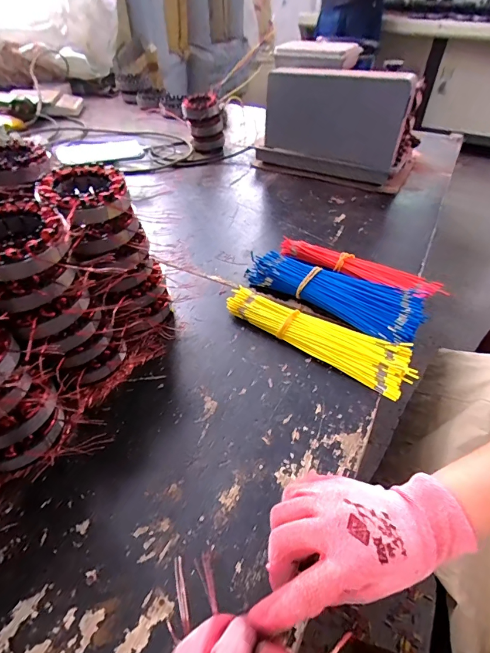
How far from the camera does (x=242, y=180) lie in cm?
87.2

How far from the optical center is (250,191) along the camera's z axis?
0.820m

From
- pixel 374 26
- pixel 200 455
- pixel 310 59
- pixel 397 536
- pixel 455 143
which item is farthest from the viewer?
pixel 374 26

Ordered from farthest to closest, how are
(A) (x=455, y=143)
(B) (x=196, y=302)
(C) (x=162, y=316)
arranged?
(A) (x=455, y=143) > (B) (x=196, y=302) > (C) (x=162, y=316)

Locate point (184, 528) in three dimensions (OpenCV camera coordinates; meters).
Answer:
(-0.052, 0.174, 0.321)

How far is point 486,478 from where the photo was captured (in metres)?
0.274

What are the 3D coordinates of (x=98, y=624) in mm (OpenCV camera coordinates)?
(-108, 219, 274)

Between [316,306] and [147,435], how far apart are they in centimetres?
27.8

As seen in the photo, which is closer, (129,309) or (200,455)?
(200,455)

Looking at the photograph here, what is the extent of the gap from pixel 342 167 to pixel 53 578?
84.0 centimetres

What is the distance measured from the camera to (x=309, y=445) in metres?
0.375

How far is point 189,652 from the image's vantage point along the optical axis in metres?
0.205

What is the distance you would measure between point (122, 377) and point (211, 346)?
0.114 metres

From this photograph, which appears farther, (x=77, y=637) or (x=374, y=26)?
(x=374, y=26)

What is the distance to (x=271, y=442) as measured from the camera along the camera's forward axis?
1.242ft

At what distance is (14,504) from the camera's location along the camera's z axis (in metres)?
0.338

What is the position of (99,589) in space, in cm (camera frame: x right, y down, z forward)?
(-11.3, 20.5, 29.1)

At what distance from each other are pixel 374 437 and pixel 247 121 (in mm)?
958

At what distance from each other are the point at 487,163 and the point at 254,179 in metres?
1.938

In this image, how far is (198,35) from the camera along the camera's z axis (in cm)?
201.1

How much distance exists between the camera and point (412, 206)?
0.747 m

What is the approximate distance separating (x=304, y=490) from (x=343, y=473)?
4.20 inches

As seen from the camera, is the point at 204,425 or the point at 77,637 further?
the point at 204,425
